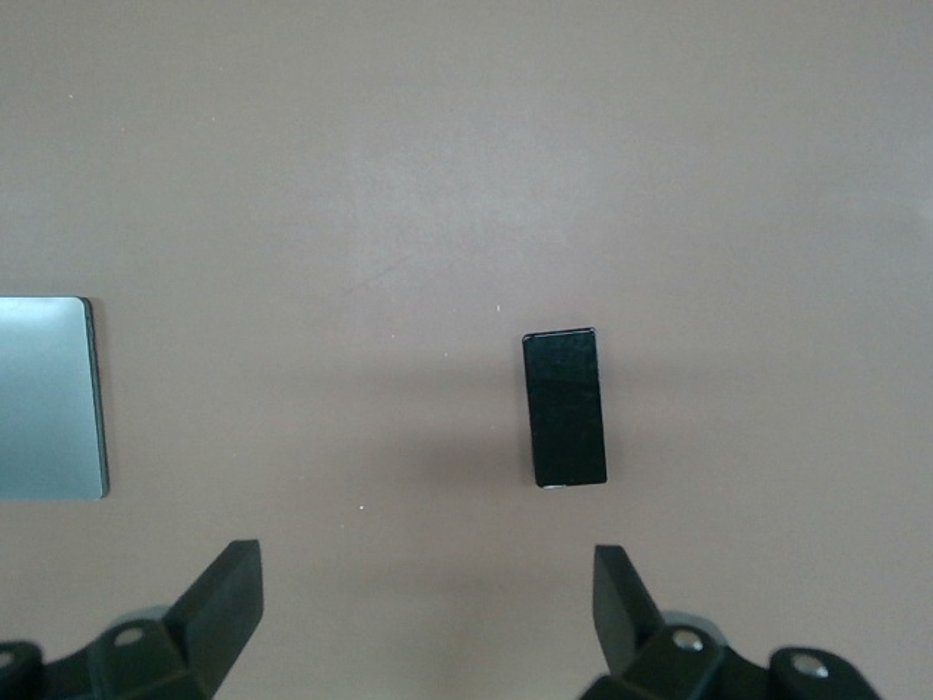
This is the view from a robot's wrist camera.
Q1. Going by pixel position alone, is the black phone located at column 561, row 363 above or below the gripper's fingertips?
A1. above

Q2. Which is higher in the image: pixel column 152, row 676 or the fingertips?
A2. the fingertips

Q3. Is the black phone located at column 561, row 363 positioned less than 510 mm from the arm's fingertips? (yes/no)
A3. yes

